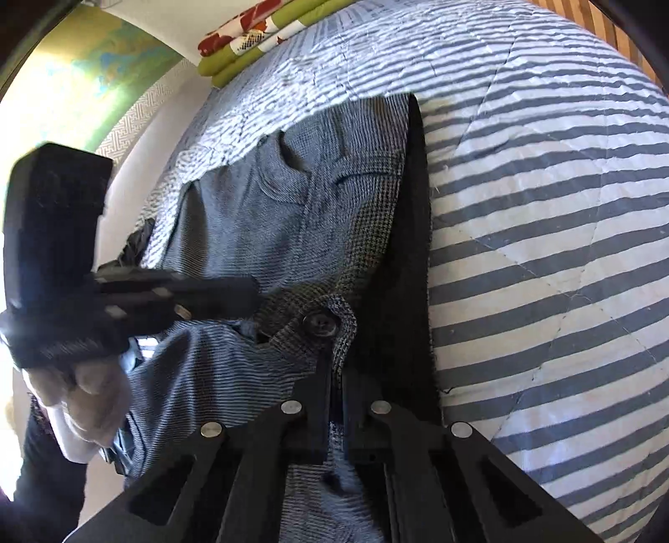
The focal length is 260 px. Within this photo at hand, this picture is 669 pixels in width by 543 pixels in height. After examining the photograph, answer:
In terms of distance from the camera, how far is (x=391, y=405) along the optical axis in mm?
77

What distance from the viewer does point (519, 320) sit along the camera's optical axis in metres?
0.099

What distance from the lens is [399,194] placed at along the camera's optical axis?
0.478ft

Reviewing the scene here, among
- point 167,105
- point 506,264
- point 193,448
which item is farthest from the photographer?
point 167,105

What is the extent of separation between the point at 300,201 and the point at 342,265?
77 millimetres

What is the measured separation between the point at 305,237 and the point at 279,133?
135mm

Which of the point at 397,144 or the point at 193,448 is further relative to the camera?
the point at 397,144

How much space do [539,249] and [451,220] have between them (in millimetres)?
53

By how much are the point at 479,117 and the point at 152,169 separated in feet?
4.045

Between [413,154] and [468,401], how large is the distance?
0.150 m

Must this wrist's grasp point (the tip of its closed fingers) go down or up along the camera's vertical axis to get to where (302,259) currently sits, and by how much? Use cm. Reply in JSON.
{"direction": "up", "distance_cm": 5.6}

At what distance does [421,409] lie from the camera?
0.353 ft

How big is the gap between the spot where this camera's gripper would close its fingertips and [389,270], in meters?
0.054

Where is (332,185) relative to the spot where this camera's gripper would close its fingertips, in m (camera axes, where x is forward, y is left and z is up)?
(0.042, 0.003, 0.109)

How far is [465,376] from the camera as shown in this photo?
0.106m

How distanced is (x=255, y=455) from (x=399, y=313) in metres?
0.095

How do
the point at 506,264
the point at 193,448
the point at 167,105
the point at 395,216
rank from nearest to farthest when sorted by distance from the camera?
the point at 193,448 < the point at 506,264 < the point at 395,216 < the point at 167,105

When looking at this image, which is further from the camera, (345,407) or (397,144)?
(397,144)

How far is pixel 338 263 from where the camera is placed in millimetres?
147

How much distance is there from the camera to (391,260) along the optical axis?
0.449ft

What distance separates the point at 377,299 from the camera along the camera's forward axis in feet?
0.435

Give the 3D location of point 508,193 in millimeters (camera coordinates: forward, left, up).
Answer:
(115, -98, 54)

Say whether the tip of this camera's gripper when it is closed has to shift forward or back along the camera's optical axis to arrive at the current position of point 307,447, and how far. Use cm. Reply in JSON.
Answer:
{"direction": "back", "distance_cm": 6.7}

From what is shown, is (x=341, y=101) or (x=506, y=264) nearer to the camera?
(x=506, y=264)

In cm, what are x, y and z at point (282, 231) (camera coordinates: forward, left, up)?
(19.4, 4.0, 4.4)

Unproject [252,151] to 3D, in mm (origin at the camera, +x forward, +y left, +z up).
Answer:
(249, 92, 153)

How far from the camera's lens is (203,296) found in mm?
106
